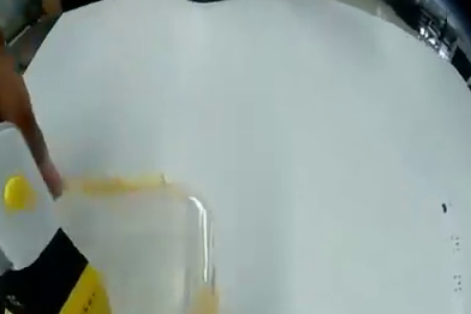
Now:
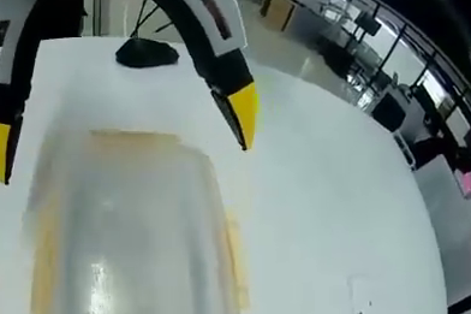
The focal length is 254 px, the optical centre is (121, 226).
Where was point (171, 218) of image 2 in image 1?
[250, 90]
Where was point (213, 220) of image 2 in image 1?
[286, 93]
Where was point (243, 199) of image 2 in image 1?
[311, 81]
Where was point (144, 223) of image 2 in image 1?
[228, 93]
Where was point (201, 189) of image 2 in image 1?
[273, 73]
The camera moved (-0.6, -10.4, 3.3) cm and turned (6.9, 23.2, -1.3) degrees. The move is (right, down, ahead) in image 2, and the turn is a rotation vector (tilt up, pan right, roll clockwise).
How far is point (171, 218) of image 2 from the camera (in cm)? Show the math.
In image 1: (250, 90)
Lens distortion: too large to triangulate
Estimated depth ≈ 23.1 cm
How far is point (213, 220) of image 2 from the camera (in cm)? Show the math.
In image 1: (286, 93)
Lens distortion: too large to triangulate
Estimated depth ≈ 23.3 cm
